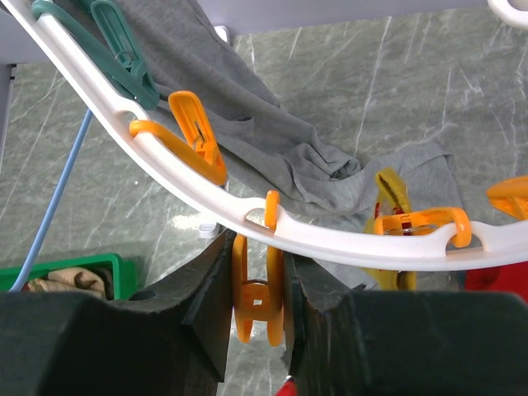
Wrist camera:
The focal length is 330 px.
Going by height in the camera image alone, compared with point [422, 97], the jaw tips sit lower.
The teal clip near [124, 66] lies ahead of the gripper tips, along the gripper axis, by 7.4 centimeters.
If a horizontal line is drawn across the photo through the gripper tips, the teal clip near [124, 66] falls above it.
